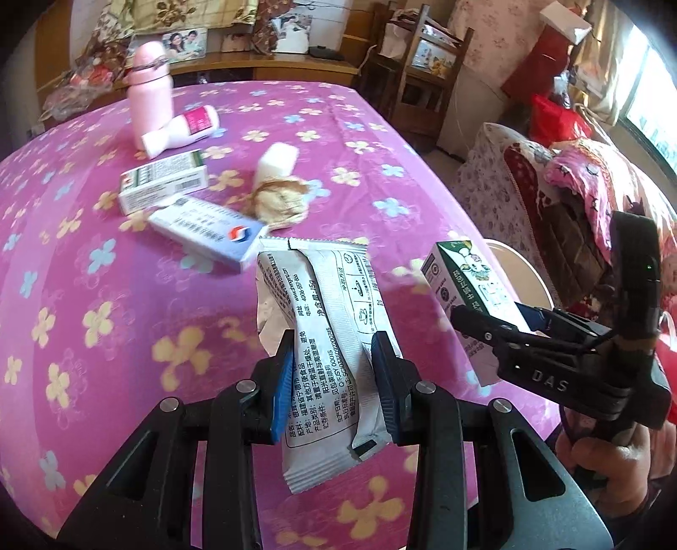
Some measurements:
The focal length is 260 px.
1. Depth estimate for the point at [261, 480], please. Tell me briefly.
122 mm from the camera.
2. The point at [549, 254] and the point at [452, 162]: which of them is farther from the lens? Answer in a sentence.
The farther one is the point at [452, 162].
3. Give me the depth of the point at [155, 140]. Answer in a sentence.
Its depth is about 247 mm.
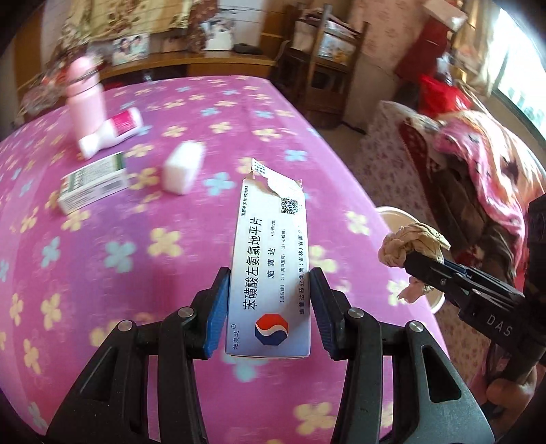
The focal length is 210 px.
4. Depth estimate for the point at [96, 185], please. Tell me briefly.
185 mm from the camera.
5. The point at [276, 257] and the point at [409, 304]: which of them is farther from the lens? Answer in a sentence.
The farther one is the point at [409, 304].
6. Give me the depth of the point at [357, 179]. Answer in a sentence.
Its depth is about 992 mm.
